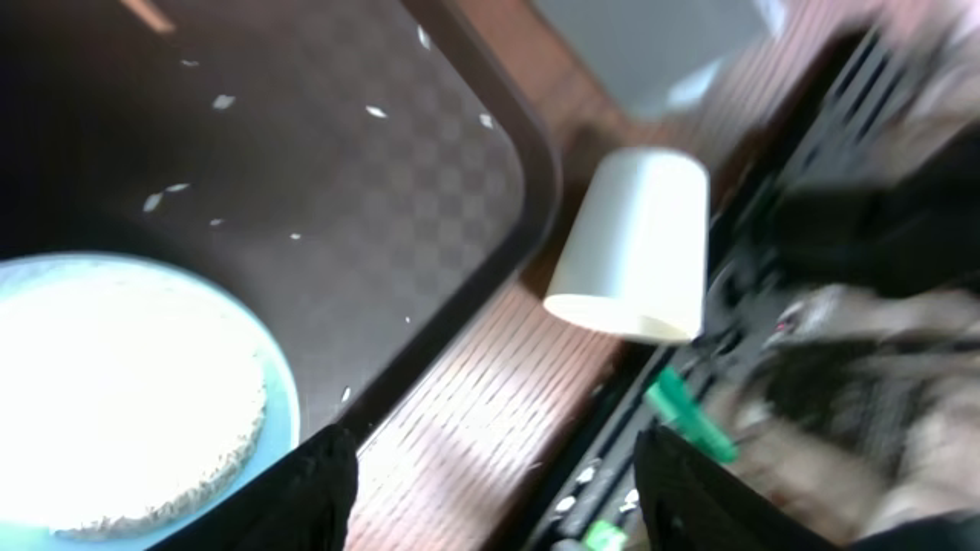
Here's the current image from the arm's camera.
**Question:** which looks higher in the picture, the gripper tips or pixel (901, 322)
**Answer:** Pixel (901, 322)

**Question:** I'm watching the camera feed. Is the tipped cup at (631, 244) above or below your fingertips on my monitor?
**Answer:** Above

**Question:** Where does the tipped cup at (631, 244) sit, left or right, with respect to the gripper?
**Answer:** Right

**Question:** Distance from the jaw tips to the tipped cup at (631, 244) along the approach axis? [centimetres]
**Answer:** About 13.6 centimetres

